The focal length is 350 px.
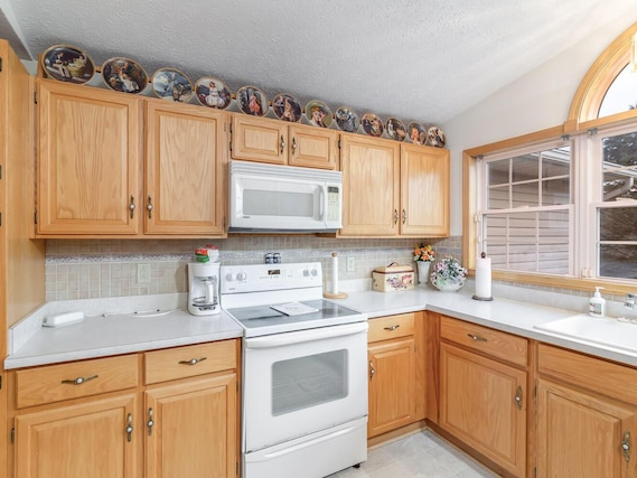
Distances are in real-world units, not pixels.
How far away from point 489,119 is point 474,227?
32.5 inches

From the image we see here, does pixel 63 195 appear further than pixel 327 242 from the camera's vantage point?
No

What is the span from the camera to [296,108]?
7.50 feet

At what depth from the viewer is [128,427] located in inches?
57.8

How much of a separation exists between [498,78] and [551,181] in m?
0.80

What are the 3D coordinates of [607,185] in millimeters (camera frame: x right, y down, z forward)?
(1736, -323, 2085)

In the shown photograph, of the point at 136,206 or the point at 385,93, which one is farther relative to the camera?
the point at 385,93

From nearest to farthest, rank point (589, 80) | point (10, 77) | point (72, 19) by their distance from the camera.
1. point (10, 77)
2. point (72, 19)
3. point (589, 80)

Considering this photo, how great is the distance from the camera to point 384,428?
2145 mm

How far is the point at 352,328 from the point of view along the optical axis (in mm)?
1898

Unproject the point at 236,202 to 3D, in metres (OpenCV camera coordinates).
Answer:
(-0.45, -0.20, 1.90)

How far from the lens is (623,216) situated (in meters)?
2.02

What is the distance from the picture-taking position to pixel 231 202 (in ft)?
6.23

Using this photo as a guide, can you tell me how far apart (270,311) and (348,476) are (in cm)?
101

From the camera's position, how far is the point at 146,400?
1.50 metres

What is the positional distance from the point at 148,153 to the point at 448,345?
205 cm

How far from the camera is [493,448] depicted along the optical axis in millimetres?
1904

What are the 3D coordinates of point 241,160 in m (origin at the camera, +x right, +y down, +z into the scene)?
(-0.45, -0.45, 1.99)

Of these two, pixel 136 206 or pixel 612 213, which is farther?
pixel 612 213

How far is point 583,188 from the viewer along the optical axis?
2.15m

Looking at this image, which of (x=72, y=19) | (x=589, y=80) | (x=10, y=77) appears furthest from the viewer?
(x=589, y=80)

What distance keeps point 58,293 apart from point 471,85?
2.91 metres

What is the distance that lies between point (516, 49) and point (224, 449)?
2.78 meters
